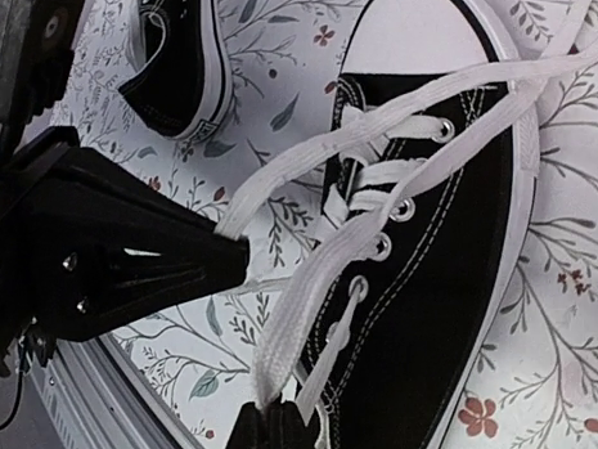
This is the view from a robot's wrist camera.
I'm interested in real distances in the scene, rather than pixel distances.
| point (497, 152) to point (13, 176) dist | 7 inches |
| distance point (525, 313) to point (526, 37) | 5 inches |
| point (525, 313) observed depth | 6 inches |
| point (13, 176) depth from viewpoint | 5 inches |
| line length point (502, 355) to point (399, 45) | 5 inches |
